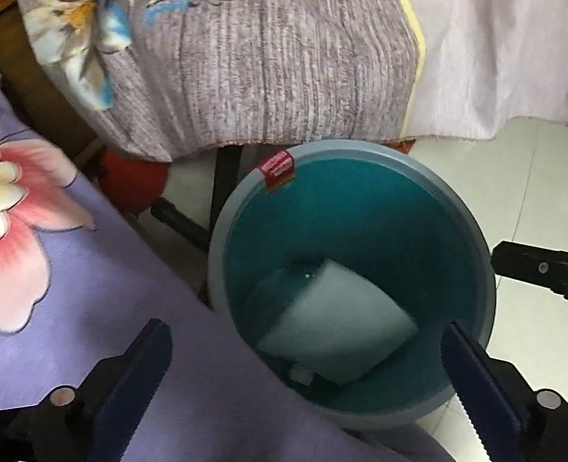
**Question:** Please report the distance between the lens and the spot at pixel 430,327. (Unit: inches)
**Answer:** 12.8 in

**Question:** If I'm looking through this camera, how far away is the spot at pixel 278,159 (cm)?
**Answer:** 28.3 cm

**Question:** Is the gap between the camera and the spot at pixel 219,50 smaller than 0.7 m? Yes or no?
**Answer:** yes

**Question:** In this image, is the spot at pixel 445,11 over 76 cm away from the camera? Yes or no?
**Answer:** no

